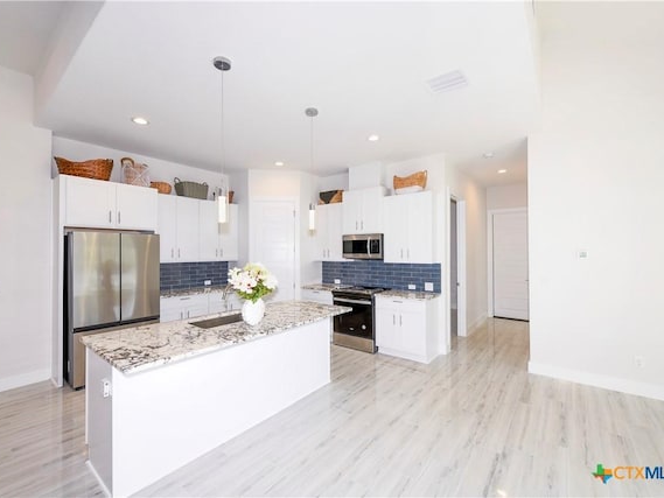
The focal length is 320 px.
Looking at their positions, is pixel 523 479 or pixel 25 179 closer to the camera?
pixel 523 479

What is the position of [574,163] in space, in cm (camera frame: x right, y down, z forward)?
(269, -95, 365)

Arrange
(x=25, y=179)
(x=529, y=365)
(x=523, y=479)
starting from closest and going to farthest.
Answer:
(x=523, y=479)
(x=25, y=179)
(x=529, y=365)

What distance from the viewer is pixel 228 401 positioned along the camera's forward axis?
2411 millimetres

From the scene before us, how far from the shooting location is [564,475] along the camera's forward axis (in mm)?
2143

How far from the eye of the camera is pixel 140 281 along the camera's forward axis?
12.1 feet

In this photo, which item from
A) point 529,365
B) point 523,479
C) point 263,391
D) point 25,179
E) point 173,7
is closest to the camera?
point 173,7

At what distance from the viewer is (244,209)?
5.32 m

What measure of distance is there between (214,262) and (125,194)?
194cm

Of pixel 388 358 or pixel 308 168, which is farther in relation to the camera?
pixel 308 168

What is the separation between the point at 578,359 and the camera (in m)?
3.65

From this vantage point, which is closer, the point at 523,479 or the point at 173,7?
the point at 173,7

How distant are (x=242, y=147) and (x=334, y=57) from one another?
2282mm

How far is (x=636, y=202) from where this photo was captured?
132 inches

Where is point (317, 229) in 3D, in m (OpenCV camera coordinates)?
(-0.27, -0.35, 5.63)

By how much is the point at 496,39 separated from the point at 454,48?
252mm

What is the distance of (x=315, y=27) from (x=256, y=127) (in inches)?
69.2

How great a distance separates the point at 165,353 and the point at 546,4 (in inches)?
179

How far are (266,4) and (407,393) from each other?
11.3 feet

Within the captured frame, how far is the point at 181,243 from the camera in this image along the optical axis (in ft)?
15.2

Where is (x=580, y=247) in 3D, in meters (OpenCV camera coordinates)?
(2.73, -0.01, 3.62)

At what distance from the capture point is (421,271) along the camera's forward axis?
480 cm

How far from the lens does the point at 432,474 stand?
213cm
